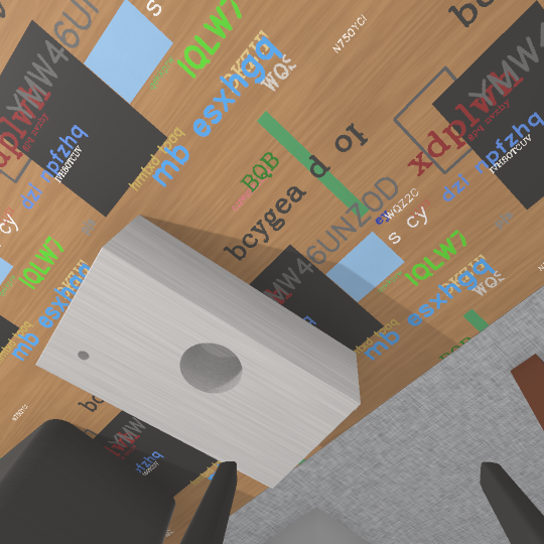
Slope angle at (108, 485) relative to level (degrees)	90
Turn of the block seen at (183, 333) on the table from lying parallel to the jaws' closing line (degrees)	36
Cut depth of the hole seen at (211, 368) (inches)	1.4
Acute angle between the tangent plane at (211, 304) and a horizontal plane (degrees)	90
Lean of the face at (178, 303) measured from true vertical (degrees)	90
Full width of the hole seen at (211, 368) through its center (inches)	1.4
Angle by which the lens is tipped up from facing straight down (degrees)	27
